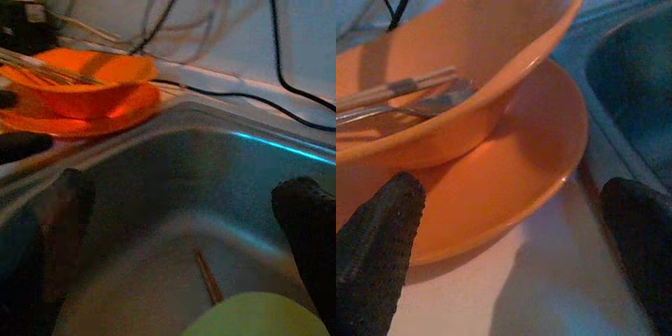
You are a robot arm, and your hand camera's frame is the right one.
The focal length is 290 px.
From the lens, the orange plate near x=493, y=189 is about 0.14 metres away.
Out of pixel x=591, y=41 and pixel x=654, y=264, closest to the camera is pixel x=654, y=264.
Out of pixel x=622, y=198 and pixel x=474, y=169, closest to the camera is pixel x=622, y=198.
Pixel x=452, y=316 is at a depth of 0.11 metres.
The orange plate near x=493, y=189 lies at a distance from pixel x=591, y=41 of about 0.19 metres.
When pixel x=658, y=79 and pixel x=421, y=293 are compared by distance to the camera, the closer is pixel x=421, y=293.
